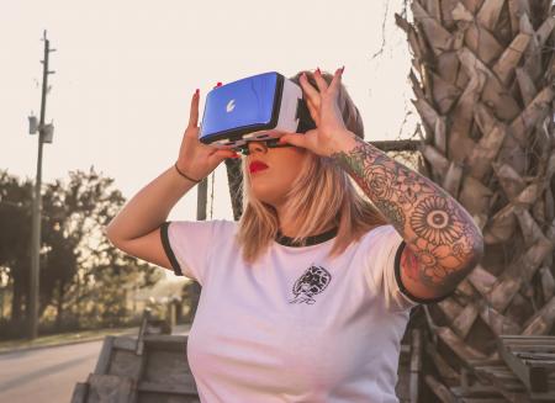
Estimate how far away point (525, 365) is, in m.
2.01
